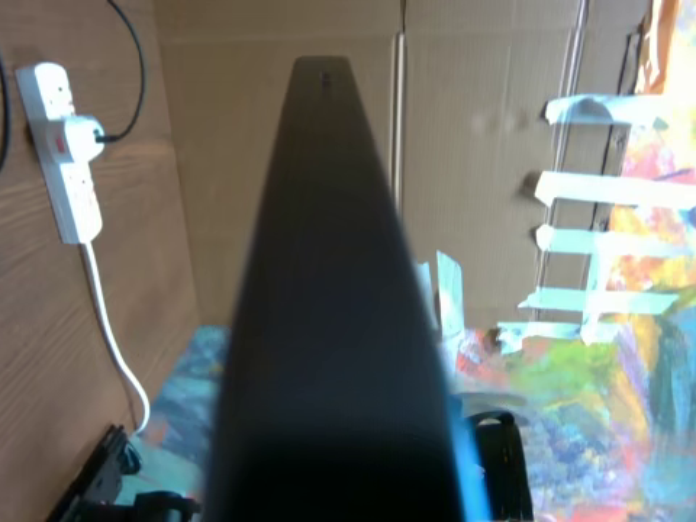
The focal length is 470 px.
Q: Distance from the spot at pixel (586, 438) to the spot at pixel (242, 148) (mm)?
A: 1071 millimetres.
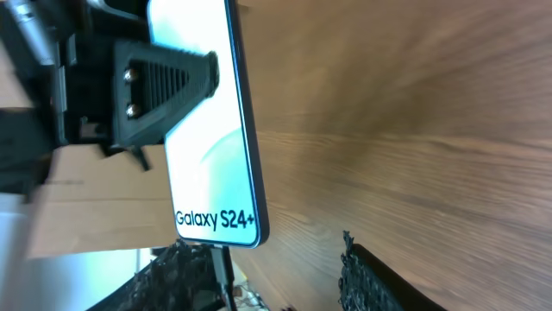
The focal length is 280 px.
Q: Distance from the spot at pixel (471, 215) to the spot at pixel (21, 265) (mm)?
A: 426 millimetres.
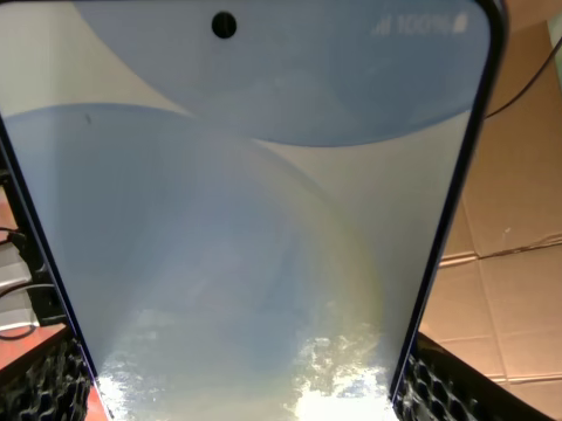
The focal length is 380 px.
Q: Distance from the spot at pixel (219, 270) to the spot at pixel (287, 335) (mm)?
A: 22 millimetres.
